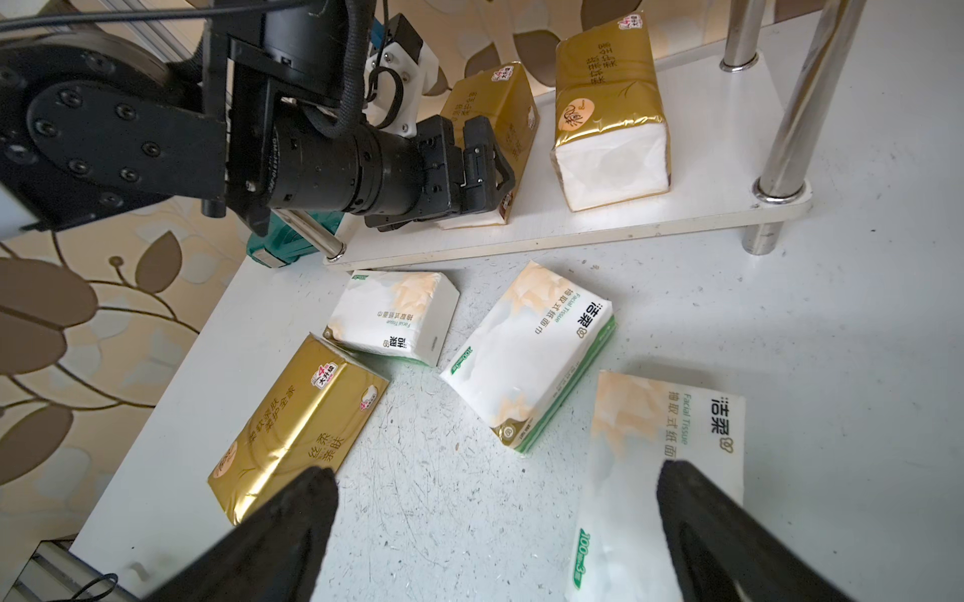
<question>how far forward must the claw go to be level with the white tissue box at pixel (x=523, y=358)
Roughly is fine.</question>
<answer>166mm</answer>
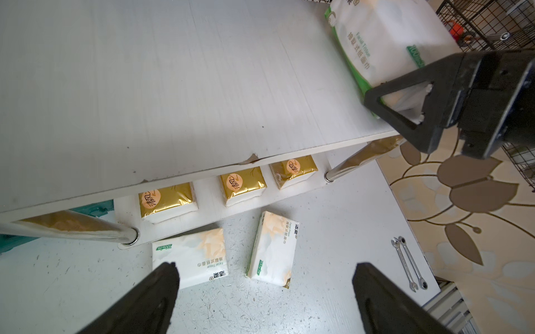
<question>how far forward must the claw go to be level with the white tissue pack at pixel (x=274, y=249)
Roughly is fine.</question>
<answer>222mm</answer>
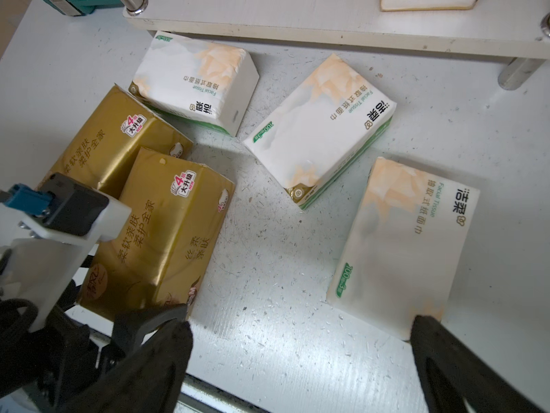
<question>how far forward must the claw go to be level with the white tissue box at pixel (x=196, y=79)
Roughly is fine.</question>
<answer>243mm</answer>
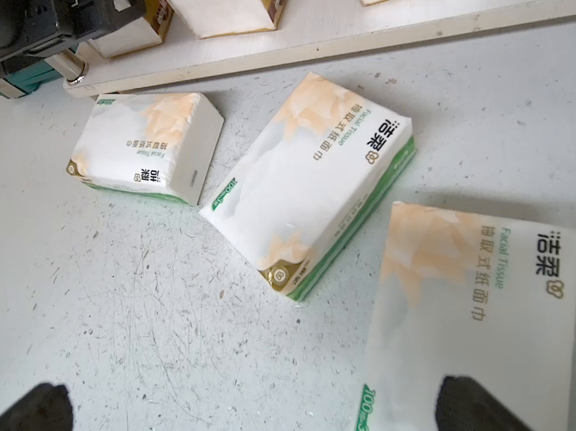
<question>how far forward must the claw go to be level with the white tissue pack at pixel (x=478, y=284)
Roughly is fine.</question>
<answer>92mm</answer>
